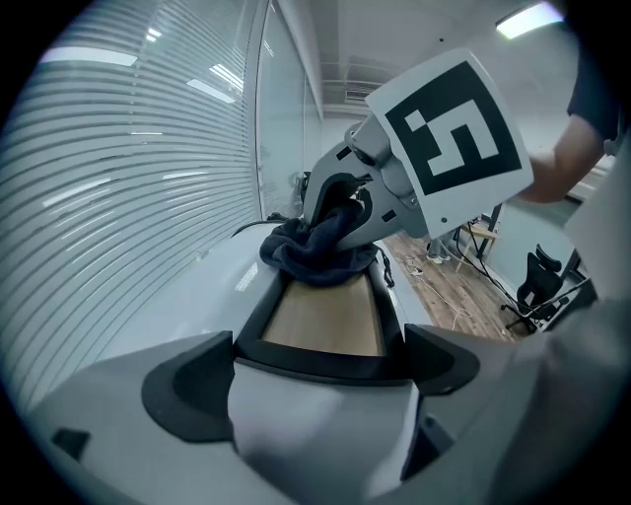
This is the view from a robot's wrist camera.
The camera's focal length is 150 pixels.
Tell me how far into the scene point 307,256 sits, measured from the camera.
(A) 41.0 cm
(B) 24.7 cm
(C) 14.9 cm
(C)
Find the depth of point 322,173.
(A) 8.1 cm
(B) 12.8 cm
(B)
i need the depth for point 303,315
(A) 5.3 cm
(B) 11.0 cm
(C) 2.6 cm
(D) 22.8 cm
(B)
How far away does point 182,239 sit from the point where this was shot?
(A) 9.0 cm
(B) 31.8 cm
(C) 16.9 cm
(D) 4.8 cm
(B)
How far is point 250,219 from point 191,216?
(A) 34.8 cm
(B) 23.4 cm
(A)
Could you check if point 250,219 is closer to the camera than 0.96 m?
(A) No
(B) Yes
(B)
